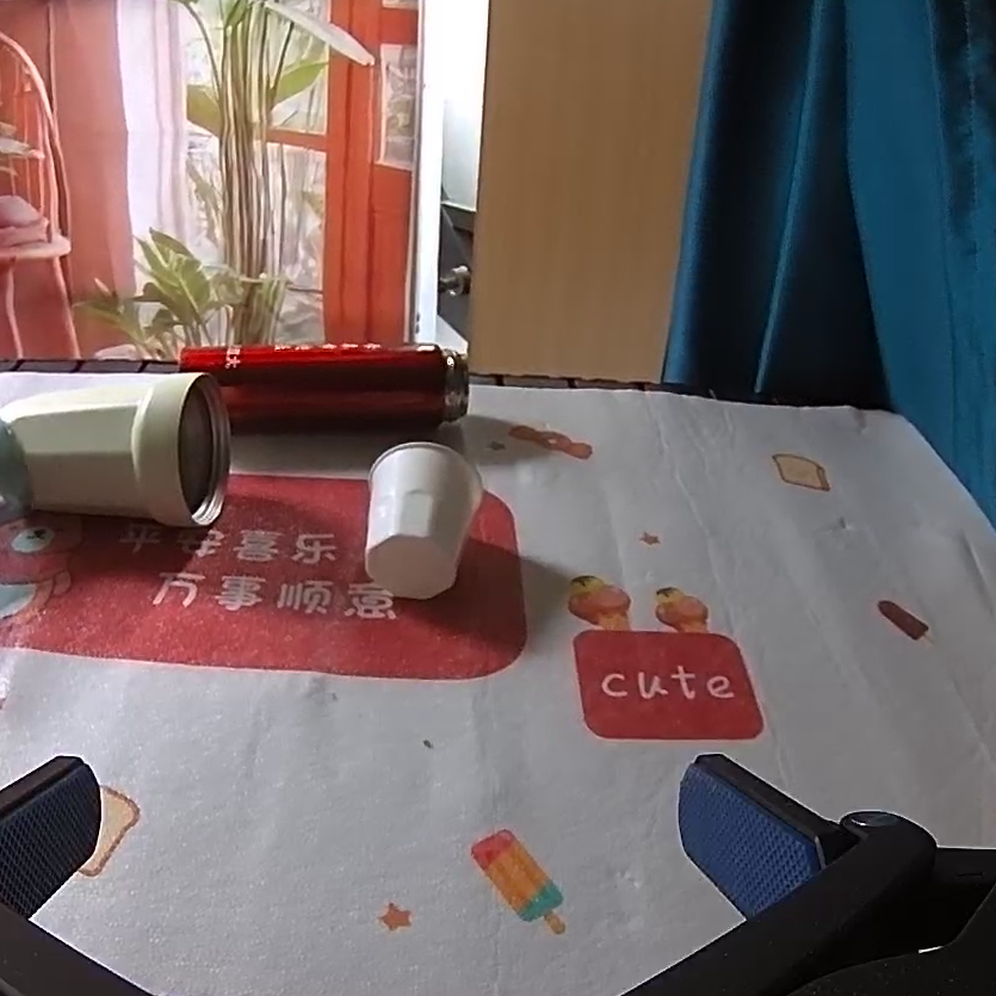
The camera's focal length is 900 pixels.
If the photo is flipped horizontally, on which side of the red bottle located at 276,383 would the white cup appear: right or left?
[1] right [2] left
[2] left
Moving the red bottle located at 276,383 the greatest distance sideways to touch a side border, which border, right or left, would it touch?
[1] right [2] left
[1] right
